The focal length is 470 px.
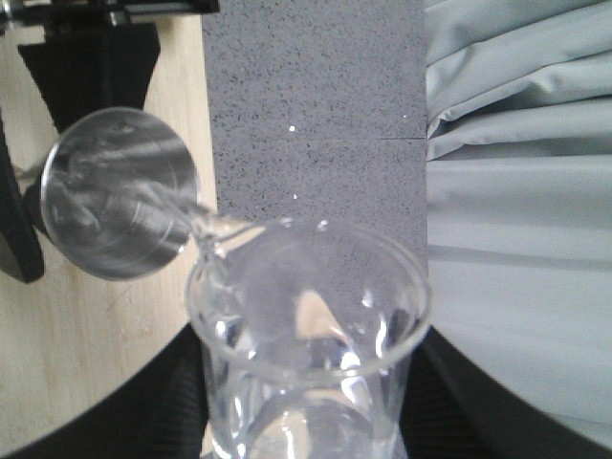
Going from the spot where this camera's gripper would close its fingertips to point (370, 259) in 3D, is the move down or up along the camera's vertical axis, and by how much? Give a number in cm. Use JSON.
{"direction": "up", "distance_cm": 2.1}

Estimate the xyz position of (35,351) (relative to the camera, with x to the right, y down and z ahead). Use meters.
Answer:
(-0.140, 0.067, 0.242)

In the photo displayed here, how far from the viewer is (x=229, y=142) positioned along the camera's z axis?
347 mm

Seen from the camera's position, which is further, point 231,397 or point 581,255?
point 581,255

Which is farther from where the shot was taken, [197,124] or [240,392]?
[197,124]

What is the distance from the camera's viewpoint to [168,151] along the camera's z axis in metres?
0.139

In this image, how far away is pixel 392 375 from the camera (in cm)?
11.3

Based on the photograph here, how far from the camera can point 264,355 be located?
0.117m

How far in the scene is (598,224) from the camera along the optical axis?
0.476m

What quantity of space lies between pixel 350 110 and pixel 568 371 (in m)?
0.350

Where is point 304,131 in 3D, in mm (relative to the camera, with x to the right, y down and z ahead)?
(-4, -77, 408)

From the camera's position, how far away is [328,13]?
1.391 ft

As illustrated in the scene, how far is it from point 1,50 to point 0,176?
139 mm

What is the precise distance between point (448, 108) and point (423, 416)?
49.1 centimetres

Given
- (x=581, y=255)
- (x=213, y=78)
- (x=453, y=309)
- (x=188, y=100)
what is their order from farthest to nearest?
(x=453, y=309)
(x=581, y=255)
(x=213, y=78)
(x=188, y=100)

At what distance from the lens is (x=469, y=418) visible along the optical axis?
0.070 metres

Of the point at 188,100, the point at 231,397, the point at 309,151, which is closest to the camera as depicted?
the point at 231,397

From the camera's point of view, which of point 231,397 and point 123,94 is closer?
point 231,397

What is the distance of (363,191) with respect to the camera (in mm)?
477

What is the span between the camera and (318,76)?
1.372 ft

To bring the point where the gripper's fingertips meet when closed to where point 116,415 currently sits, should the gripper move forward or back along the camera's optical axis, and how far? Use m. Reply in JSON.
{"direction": "back", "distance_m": 0.045}

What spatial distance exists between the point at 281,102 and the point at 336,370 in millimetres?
303

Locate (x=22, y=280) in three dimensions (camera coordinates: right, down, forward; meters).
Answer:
(-0.087, 0.019, 0.144)

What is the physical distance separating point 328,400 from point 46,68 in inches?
5.32

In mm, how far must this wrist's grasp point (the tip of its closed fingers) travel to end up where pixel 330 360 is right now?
8

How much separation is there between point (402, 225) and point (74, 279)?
1.197ft

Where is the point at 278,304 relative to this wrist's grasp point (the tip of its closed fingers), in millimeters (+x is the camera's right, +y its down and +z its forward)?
(-8, -11, -1)
